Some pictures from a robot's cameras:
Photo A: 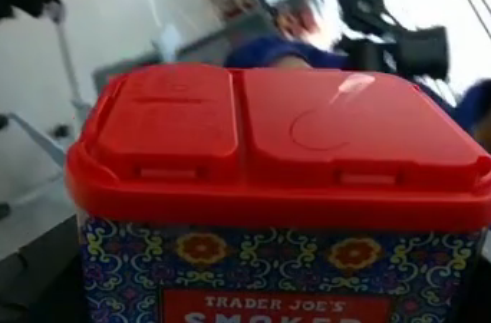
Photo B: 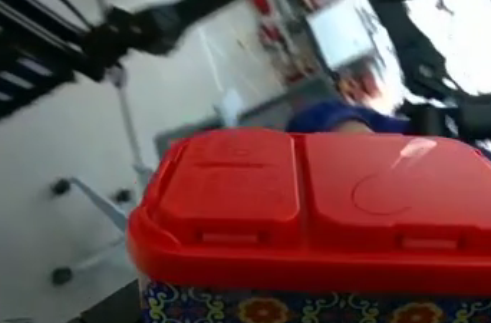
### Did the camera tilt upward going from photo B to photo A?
no

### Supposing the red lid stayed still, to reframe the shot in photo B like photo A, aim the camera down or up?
down

